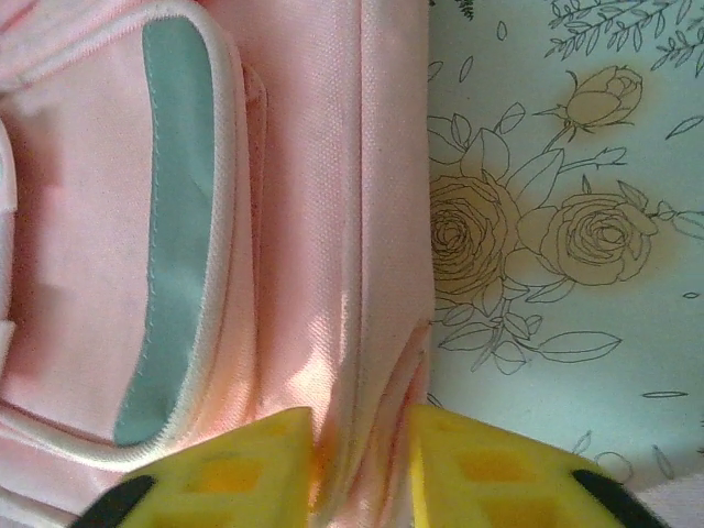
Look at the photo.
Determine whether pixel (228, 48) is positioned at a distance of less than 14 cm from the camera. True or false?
True
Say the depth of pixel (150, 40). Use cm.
Approx. 11.1 cm
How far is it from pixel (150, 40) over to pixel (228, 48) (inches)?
Approx. 1.2 in
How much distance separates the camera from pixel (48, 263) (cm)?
Approx. 14.5 cm
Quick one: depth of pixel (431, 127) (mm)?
Approx. 146 mm
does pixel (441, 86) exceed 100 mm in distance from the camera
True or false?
True
